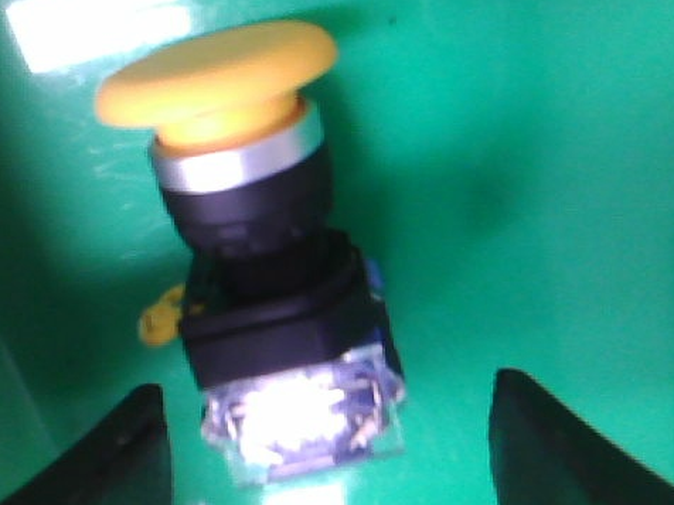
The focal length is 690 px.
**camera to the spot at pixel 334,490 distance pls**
Depth: 6.3 in.

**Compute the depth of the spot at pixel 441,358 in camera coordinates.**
Depth: 6.0 in.

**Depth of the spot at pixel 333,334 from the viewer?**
Looks like 4.5 in.

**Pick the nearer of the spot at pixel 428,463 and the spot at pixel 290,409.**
Should be the spot at pixel 290,409.

